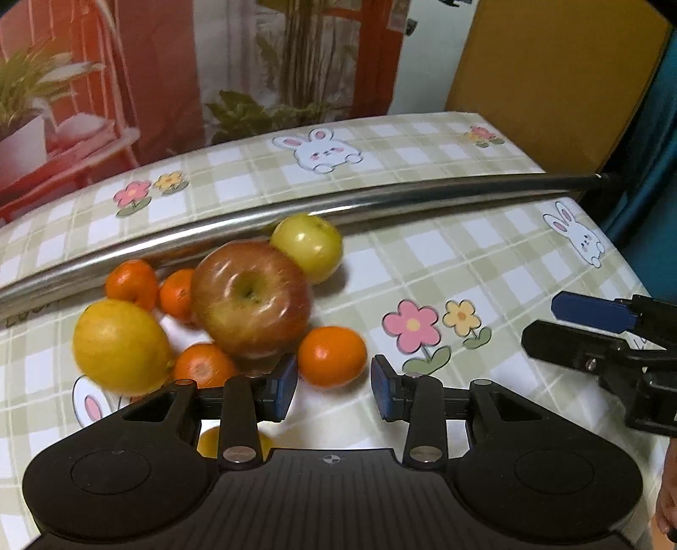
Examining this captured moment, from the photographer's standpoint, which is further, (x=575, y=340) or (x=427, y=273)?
(x=427, y=273)

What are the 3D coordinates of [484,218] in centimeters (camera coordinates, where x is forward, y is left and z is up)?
(28.1, -15.0, 6.6)

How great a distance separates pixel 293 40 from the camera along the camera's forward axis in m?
0.40

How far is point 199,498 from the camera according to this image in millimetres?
45

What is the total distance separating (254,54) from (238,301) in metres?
0.45

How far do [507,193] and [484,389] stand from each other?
275 mm

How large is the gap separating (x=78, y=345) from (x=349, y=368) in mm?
149

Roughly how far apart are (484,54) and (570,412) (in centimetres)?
51.0

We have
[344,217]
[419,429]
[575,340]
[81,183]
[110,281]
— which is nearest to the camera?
[419,429]

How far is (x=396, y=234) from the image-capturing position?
0.837ft

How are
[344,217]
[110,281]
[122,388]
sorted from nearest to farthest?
1. [122,388]
2. [110,281]
3. [344,217]

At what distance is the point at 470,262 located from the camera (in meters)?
0.25

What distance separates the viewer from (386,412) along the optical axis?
0.346 feet

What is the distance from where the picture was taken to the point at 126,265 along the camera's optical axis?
0.564 ft

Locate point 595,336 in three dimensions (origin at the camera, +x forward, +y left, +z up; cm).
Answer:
(10.0, -11.3, -2.1)

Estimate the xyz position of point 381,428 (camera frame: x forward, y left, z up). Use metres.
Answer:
(0.171, -0.028, -0.083)

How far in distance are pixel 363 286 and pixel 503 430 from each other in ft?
0.55

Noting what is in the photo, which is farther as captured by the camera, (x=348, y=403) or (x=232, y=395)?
(x=348, y=403)

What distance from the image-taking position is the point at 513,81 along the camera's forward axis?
1.200 feet

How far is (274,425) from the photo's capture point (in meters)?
0.17

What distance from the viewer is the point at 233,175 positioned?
0.28 meters

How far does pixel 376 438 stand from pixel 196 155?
0.32 meters

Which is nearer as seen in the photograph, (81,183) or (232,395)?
(232,395)
